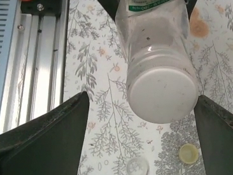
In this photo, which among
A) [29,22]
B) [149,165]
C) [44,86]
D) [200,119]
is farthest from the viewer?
[29,22]

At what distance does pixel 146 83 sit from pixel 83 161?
29.1 centimetres

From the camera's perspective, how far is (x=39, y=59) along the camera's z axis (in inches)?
17.55

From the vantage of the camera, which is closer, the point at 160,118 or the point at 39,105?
the point at 160,118

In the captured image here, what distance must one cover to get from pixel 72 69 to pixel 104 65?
0.180 ft

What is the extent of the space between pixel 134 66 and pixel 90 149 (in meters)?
0.283

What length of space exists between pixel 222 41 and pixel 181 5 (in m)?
0.341

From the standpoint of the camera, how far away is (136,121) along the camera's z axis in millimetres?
415

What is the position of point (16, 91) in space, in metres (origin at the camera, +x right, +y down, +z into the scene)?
(-0.159, 0.006, 0.421)

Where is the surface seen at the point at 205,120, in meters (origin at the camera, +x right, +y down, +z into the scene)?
(0.044, 0.016, 0.120)

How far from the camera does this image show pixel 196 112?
0.467ft

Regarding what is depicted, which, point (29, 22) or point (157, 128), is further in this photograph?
point (29, 22)

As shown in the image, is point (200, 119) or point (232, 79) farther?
point (232, 79)

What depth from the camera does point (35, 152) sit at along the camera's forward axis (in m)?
0.082

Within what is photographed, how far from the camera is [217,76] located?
452 mm

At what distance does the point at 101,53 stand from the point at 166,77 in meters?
0.335

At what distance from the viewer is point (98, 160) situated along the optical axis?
39.2cm

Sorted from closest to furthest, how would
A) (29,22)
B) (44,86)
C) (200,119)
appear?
(200,119), (44,86), (29,22)

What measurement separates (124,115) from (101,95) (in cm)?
5.1

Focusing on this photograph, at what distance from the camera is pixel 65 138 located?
0.111 metres

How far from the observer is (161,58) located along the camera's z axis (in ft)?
0.430

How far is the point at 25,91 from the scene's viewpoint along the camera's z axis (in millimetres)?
422

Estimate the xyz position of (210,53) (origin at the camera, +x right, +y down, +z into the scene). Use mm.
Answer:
(184, -67, 469)
